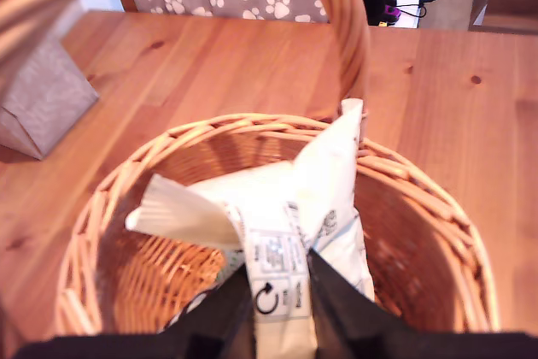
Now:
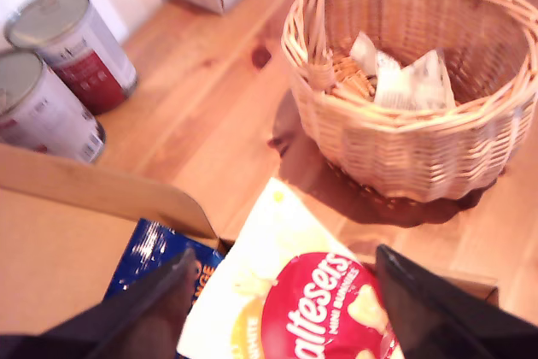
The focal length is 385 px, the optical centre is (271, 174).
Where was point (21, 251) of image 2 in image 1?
out of view
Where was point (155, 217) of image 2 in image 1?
out of view
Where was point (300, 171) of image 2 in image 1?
out of view
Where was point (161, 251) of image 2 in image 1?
out of view
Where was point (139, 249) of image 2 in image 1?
out of view
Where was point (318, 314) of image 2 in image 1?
out of view
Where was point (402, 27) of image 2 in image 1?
hidden
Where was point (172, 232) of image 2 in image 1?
out of view
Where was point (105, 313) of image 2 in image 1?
on the gripper
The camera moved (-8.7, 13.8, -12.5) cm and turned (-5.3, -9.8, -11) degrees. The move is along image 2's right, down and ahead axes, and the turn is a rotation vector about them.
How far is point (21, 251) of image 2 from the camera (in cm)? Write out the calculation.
Match in image 1: out of view, so can't triangulate
Estimated depth ≈ 29.4 cm
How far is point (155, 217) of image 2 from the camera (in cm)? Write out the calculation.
Match in image 1: out of view, so can't triangulate
Estimated depth ≈ 29.8 cm
